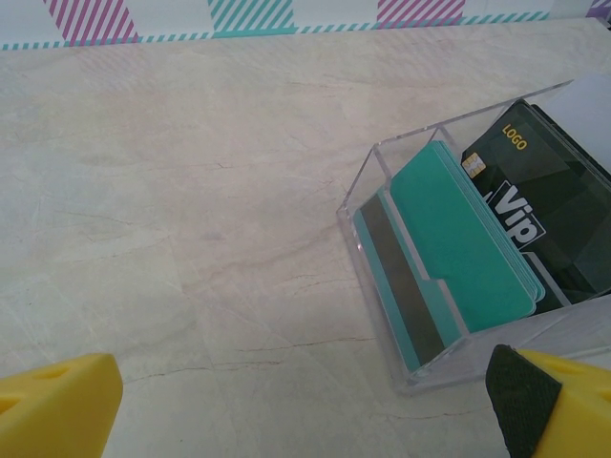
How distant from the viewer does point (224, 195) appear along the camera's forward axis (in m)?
0.23

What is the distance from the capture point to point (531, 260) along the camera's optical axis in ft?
0.43

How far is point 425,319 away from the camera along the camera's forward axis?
0.472ft

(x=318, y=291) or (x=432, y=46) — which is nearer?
(x=318, y=291)

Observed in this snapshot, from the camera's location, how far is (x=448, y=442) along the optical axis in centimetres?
14.1

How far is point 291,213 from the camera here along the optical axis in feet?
0.72

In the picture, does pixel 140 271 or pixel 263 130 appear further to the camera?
pixel 263 130

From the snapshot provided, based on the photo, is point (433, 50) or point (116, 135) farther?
point (433, 50)

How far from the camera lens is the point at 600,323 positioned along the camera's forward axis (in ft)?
0.48

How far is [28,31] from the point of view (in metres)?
0.41

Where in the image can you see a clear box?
(430, 377)

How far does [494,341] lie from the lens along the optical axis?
132mm

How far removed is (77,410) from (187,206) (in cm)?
16.4

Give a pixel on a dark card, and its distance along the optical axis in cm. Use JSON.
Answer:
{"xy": [535, 182], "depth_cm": 15.0}

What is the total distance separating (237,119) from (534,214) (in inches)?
8.31

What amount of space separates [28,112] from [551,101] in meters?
0.38

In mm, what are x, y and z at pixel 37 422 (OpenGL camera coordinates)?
(-47, -34, -66)

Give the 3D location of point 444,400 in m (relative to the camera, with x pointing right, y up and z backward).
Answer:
(0.058, -0.069, -0.150)
